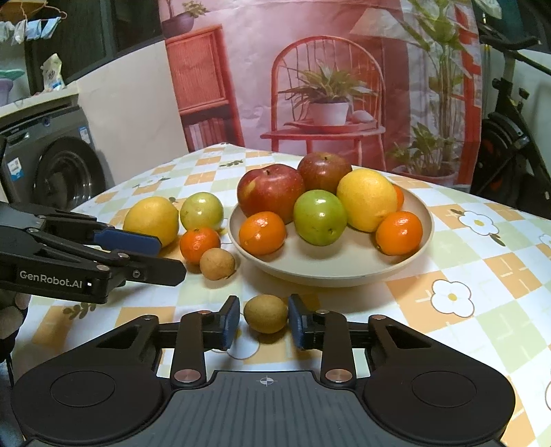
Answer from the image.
Tell me the distance between the small brown fruit at pixel <266, 313> and the green fruit at pixel <319, 217>. -> Looks like 96 mm.
Which one's nearer, the small brown fruit at pixel <266, 313> or the lemon? -> The small brown fruit is closest.
Would a 84 mm slot accommodate the green fruit at pixel <319, 217> widthwise? Write 1 for yes and 0 for no. -> 1
Please tell me the depth of the green fruit at pixel <319, 217> as seen from the camera. -> Maybe 199 mm.
How far away does the washing machine sit from the point where this was shot? -> The depth is 960 mm.
